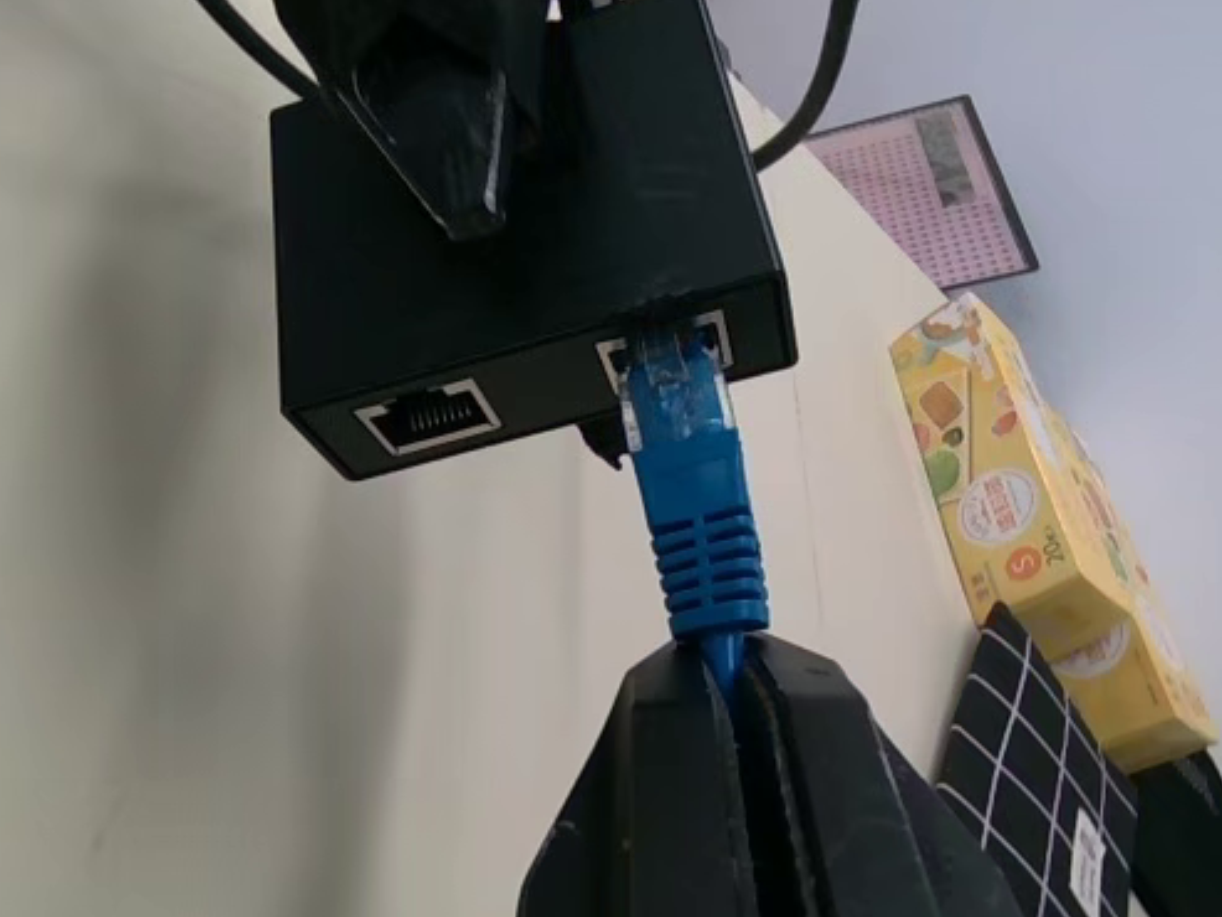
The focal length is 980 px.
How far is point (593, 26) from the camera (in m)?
0.133
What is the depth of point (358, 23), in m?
0.098
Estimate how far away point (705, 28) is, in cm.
13.1
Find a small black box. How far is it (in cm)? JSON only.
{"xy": [432, 345], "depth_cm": 12.4}
